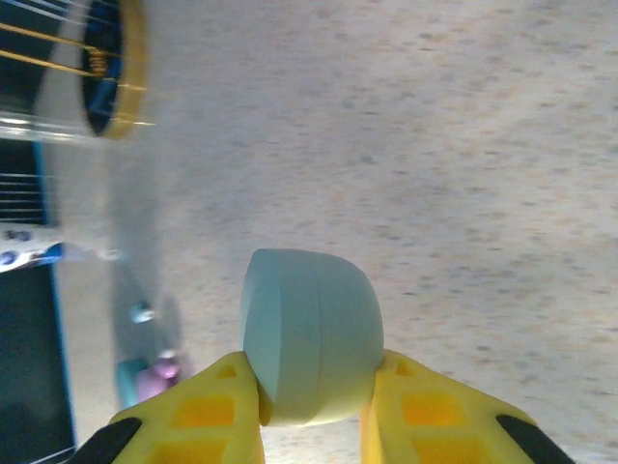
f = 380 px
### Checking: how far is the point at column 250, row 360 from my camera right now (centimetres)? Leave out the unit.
8.4

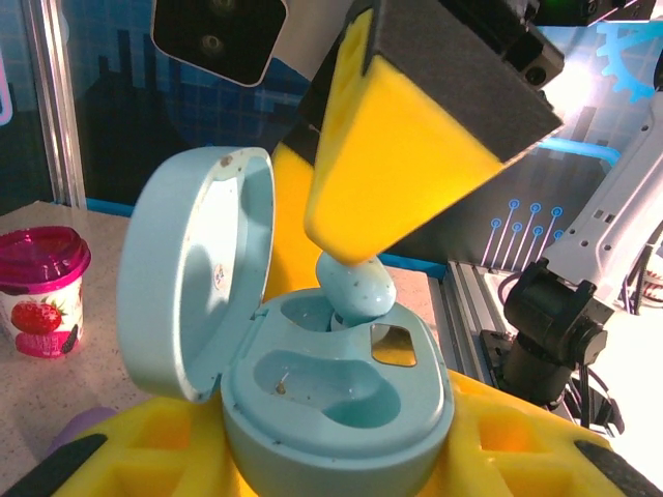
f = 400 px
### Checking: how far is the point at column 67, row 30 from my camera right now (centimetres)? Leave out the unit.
66.1

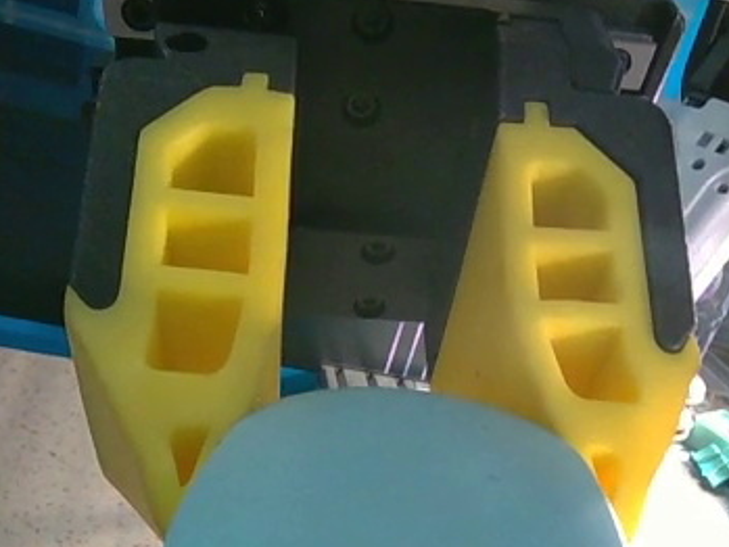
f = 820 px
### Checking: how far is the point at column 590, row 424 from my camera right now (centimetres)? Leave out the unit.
9.6

